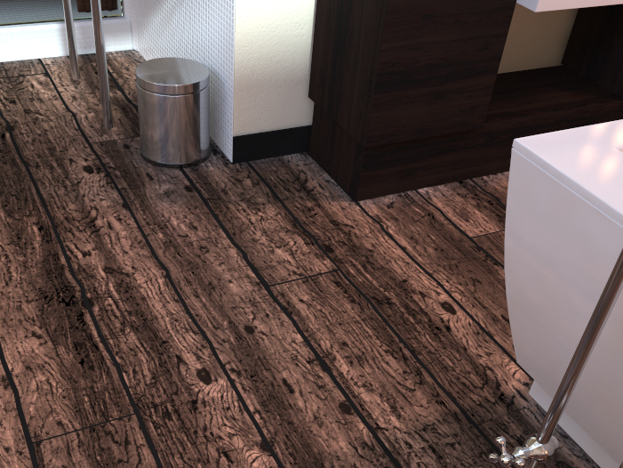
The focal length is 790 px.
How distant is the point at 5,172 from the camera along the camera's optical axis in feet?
7.76

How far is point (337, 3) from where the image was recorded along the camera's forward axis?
2.19 metres

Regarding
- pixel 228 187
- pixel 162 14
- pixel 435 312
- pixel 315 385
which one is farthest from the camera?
pixel 162 14

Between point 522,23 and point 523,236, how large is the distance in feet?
5.14

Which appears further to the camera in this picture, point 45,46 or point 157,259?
point 45,46

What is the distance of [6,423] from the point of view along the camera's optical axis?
1579mm

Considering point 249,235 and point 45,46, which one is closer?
point 249,235

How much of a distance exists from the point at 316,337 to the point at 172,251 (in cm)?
49

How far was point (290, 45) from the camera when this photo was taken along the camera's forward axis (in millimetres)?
2355

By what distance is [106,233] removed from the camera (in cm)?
214

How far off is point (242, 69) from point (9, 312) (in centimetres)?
96

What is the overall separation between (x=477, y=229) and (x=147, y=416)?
3.73ft

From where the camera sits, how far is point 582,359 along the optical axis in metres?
1.20

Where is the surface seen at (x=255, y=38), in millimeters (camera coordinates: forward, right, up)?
(2290, -160, 560)

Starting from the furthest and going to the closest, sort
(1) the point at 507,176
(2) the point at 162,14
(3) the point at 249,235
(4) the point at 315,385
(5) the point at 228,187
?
(2) the point at 162,14
(1) the point at 507,176
(5) the point at 228,187
(3) the point at 249,235
(4) the point at 315,385

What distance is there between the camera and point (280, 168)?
2.51m

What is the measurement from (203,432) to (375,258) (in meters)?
0.75

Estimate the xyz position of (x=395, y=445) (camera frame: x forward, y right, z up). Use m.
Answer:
(1.61, 0.17, -0.44)

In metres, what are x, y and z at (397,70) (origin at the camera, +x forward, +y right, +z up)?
(2.10, 0.23, 0.43)

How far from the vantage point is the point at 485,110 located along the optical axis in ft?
7.70

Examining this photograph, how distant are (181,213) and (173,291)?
353 millimetres

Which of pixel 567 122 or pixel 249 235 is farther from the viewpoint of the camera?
pixel 567 122

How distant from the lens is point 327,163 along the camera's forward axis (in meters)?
2.49
